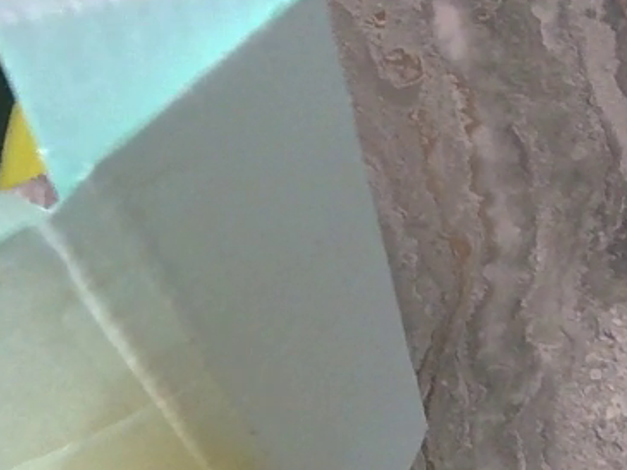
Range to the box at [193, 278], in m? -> Approx. 0.079 metres
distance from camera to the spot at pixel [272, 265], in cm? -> Approx. 9.0 centimetres
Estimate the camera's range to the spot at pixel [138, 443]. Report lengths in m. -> Approx. 0.084 metres
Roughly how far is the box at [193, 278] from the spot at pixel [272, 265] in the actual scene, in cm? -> Approx. 1.4 centimetres
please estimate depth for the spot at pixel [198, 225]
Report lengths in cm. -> Approx. 7.9 centimetres
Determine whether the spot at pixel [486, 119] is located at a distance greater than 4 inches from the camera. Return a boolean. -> True
